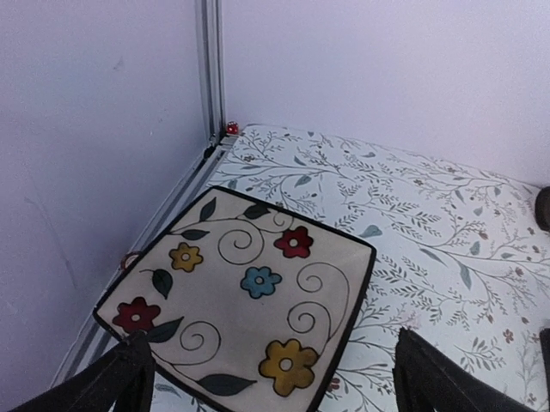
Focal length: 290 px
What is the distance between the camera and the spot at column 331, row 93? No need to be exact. 44 cm
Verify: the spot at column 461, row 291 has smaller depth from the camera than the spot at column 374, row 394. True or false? False
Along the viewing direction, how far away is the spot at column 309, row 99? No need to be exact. 46 cm
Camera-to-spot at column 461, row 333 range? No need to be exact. 23 cm
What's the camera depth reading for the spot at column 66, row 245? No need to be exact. 24 cm
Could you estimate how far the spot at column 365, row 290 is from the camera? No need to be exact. 26 cm
